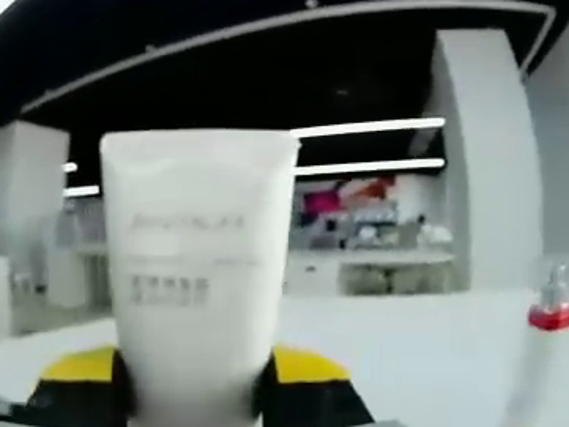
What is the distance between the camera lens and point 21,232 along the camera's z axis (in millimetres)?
3404

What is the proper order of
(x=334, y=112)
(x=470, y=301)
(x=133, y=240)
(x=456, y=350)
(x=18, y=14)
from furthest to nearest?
1. (x=334, y=112)
2. (x=18, y=14)
3. (x=470, y=301)
4. (x=456, y=350)
5. (x=133, y=240)

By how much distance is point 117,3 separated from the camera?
2220mm

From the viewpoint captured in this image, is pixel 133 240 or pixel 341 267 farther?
pixel 341 267

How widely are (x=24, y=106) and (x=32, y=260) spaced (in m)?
2.195

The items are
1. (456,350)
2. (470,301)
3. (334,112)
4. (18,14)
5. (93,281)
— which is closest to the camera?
(456,350)

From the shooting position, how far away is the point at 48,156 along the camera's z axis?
3924 millimetres

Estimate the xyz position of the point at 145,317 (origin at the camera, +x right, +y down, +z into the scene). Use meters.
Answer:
(-0.037, 0.029, 0.084)

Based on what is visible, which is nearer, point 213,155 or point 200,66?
point 213,155

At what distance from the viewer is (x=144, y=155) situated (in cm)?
8.4

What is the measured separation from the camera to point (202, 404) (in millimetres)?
90

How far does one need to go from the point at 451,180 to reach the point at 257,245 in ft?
10.465

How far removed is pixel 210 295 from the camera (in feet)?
0.286

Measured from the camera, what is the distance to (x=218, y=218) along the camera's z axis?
0.087m

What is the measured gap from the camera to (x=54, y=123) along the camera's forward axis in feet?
14.067

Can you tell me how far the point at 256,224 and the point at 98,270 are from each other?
387.9cm

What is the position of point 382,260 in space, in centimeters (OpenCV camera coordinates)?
(72.5, 33.8, 236.9)

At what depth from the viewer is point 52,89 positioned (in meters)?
3.216

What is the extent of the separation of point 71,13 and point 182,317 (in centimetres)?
331.8

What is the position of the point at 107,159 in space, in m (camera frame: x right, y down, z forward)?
(-0.049, -0.015, 0.084)

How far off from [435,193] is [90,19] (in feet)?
16.910

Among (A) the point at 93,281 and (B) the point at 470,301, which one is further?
(A) the point at 93,281

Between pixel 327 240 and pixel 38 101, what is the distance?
4275 mm
